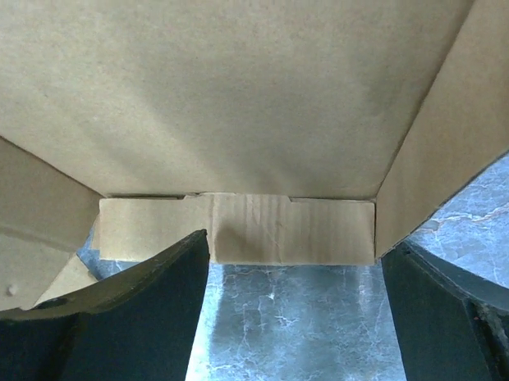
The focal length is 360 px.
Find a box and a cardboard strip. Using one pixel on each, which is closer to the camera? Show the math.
Box: pixel (281, 123), depth ≈ 9.7 cm
Cardboard strip: pixel (269, 229), depth ≈ 15.7 cm
Depths: 9.7 < 15.7
Closer to the camera: box
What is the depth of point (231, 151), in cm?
11.5
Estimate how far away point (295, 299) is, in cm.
16.2
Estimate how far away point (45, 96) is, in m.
0.088
